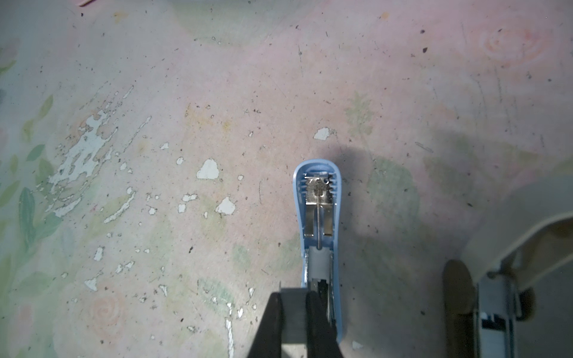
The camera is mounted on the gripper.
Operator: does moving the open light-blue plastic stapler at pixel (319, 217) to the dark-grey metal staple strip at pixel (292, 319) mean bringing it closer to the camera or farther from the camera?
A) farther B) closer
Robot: B) closer
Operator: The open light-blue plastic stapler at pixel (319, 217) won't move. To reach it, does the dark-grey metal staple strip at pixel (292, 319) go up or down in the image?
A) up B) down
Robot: A) up
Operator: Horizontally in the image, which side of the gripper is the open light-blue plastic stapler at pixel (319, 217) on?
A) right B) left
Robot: A) right
